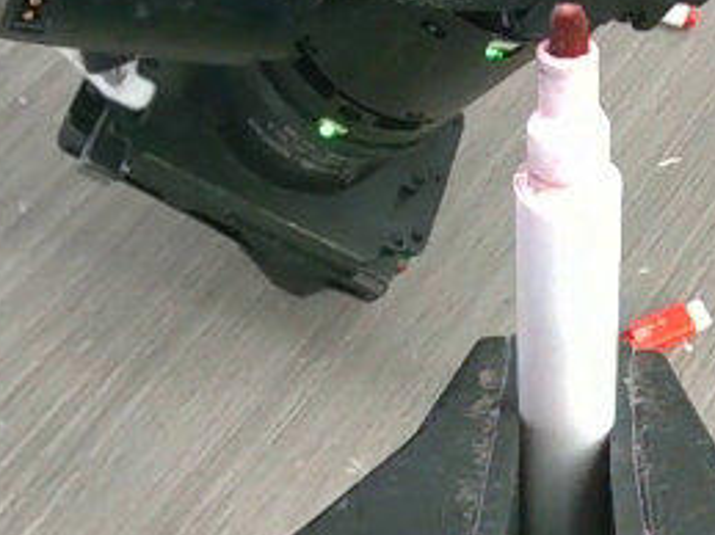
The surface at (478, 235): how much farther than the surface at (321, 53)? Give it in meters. 0.181 meters
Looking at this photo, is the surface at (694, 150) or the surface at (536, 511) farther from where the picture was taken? The surface at (694, 150)
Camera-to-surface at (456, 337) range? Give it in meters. 0.425 meters
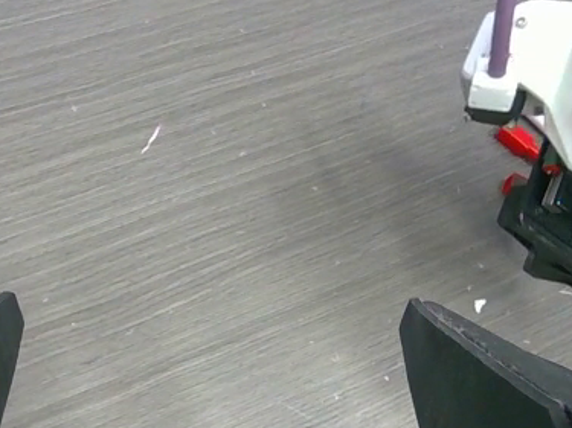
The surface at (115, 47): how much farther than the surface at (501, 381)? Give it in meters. 0.354 meters
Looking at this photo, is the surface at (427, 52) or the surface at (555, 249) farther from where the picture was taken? The surface at (427, 52)
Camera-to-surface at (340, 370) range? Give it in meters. 0.402 meters
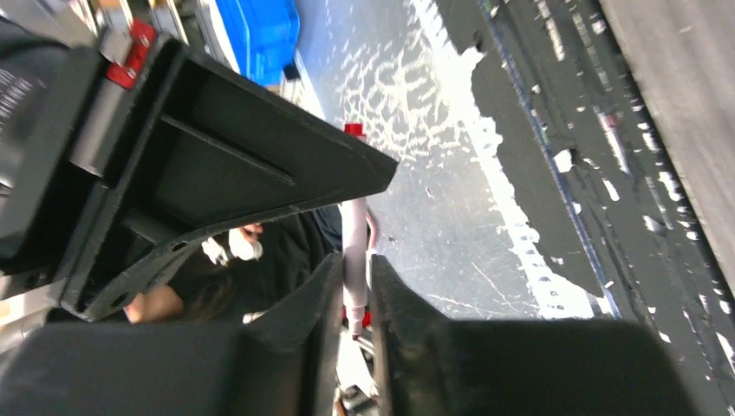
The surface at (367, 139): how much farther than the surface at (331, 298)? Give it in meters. 0.394 meters
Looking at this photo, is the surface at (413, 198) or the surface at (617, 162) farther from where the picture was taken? The surface at (413, 198)
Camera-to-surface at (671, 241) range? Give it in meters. 0.190 meters
